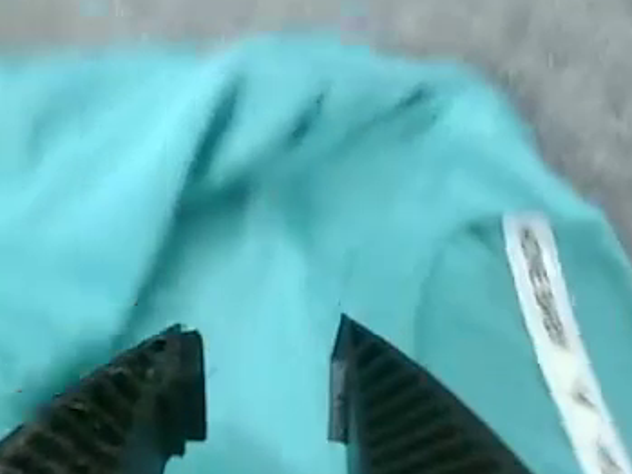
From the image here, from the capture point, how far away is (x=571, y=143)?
0.181 m

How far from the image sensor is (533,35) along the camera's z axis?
183 mm

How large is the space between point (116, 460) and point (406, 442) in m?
0.035

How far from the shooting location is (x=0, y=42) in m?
0.187

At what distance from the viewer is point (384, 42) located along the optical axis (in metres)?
0.184

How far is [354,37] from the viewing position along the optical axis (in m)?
0.184

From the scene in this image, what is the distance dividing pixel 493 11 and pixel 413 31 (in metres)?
0.018

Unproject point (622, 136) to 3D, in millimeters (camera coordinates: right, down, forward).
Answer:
(64, -21, 181)

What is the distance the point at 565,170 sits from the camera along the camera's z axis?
0.180 m

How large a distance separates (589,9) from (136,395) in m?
0.131

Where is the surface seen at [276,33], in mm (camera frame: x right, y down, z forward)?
(-9, -46, 185)

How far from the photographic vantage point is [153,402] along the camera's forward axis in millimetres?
114

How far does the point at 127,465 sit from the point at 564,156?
0.120 metres

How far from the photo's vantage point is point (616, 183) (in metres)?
0.180

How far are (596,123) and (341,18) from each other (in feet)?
0.195

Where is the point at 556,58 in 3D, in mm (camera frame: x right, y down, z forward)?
(52, -39, 182)

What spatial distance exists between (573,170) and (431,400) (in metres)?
0.086

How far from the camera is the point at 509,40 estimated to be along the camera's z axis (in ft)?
0.601
